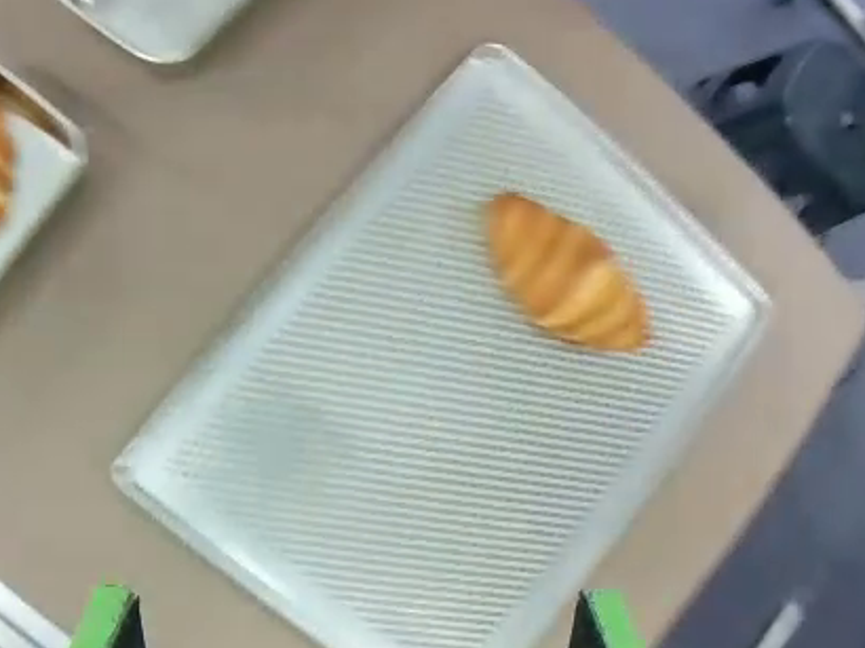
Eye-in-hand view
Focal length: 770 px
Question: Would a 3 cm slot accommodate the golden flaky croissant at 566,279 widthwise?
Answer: no

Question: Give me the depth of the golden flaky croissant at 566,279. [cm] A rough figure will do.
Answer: 49 cm

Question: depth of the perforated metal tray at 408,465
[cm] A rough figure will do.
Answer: 52 cm

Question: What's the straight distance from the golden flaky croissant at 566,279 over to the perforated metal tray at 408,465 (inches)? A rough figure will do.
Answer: 6 in

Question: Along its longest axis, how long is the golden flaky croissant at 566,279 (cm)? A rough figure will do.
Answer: 14 cm

